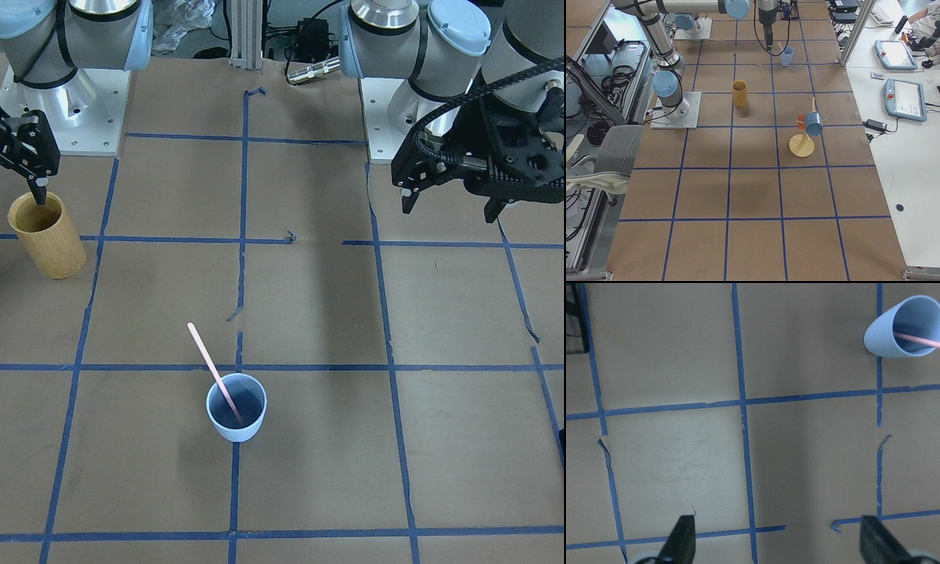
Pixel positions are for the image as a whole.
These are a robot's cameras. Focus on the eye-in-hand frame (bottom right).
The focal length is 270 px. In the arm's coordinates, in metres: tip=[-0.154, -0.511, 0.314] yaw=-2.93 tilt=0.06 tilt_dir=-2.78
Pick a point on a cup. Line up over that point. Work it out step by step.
Cup: at (905, 327)
Going straight down, the gripper lands at: (753, 438)
Offset right in the picture ≈ 0.244 m
Offset up in the picture ≈ 0.179 m
Picture right, in the arm's axes = (cos(yaw), sin(yaw)) = (cos(-2.93), sin(-2.93)) = (-0.978, -0.210)
Picture up, in the arm's axes = (-sin(yaw), cos(yaw)) = (0.210, -0.978)
Move = offset right · picture right + offset up · picture up = 0.244 · (-0.978, -0.210) + 0.179 · (0.210, -0.978) = (-0.201, -0.226) m
Target = tip + move = (-0.154, -0.511) + (-0.201, -0.226) = (-0.355, -0.737) m
Distance to move = √((-0.201)² + (-0.226)²) = 0.302 m
Lined up before moving (within 0.02 m)? 0.302 ≥ 0.02, so no
